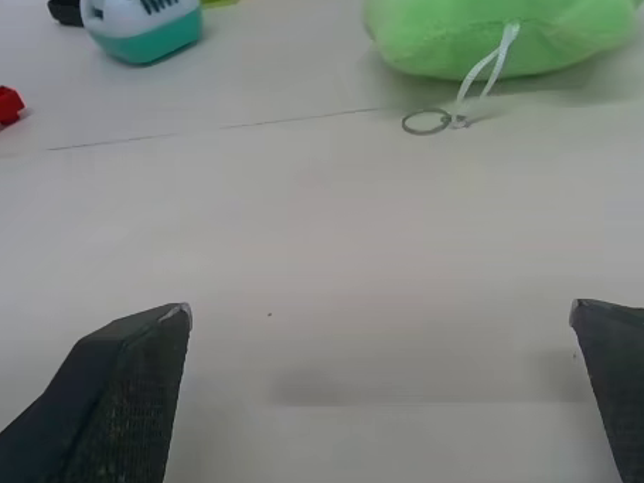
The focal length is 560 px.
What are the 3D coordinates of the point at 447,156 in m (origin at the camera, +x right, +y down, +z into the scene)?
(0.043, -0.028, 0.190)

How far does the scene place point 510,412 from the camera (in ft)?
0.365

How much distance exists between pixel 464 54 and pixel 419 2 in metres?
0.024

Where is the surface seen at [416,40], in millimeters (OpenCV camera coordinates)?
(32, -68, 193)

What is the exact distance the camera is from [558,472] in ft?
0.325

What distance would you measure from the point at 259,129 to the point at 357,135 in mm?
43

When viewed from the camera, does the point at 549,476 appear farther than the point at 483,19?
No

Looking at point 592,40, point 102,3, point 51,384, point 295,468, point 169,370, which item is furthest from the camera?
point 102,3

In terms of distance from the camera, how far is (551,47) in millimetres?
184

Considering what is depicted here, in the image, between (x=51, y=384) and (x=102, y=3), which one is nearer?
(x=51, y=384)

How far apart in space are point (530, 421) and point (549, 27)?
0.427 ft

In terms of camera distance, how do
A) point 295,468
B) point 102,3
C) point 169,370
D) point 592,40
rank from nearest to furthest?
point 169,370 → point 295,468 → point 592,40 → point 102,3

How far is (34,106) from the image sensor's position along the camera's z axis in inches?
12.10

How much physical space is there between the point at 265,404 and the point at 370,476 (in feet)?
0.094

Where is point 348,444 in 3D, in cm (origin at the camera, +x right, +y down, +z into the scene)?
(0.6, 4.2, 11.5)

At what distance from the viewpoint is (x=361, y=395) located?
0.405 ft

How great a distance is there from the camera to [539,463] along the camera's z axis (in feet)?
0.332

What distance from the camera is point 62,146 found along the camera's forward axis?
262 millimetres

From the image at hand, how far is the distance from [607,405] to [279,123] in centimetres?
17.4

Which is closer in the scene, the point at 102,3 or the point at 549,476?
the point at 549,476

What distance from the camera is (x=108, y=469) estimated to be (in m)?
0.066

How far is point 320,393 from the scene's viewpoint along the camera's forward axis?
125mm

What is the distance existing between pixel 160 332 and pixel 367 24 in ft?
0.544
